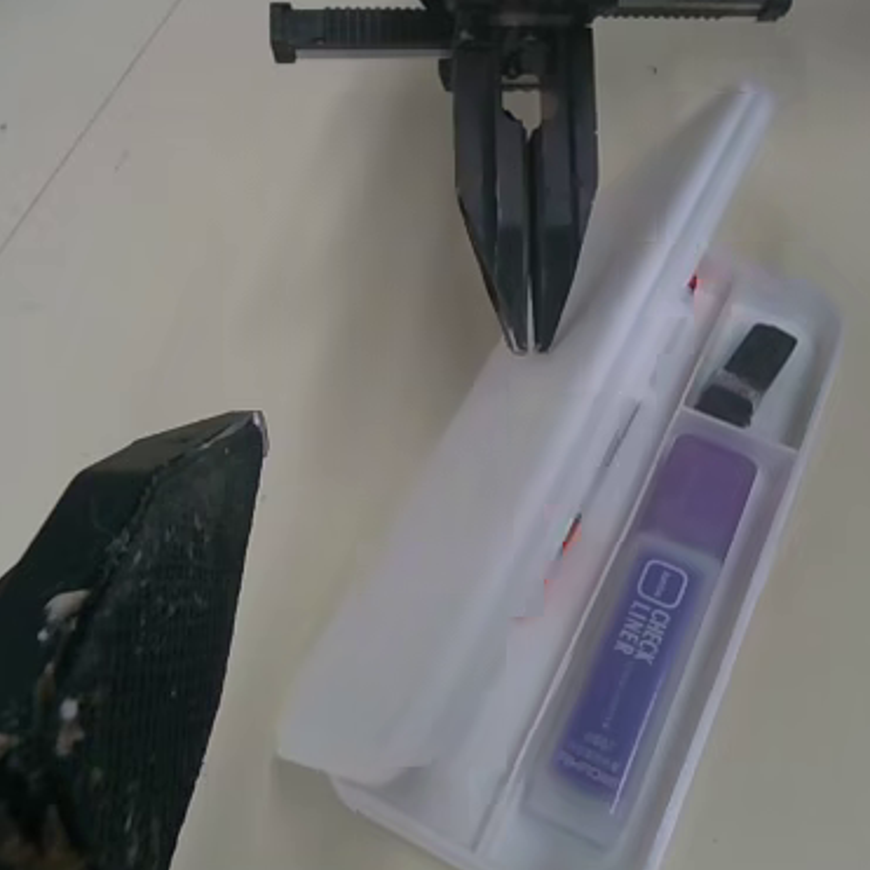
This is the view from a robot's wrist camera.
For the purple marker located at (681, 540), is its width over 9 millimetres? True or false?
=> true
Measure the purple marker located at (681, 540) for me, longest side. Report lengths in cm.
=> Approximately 11 centimetres.
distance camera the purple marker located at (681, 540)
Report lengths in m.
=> Roughly 0.25 metres.
